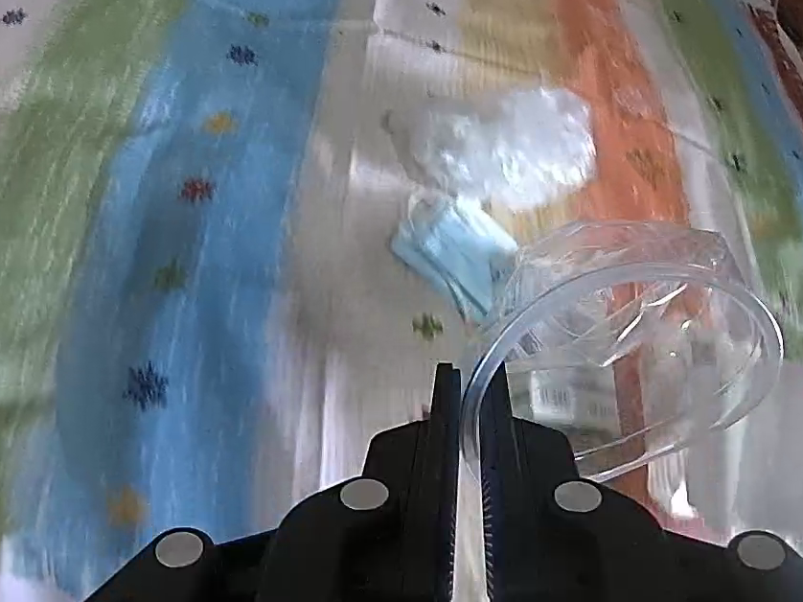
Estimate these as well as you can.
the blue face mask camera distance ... 34.2 cm
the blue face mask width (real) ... 7.7 cm
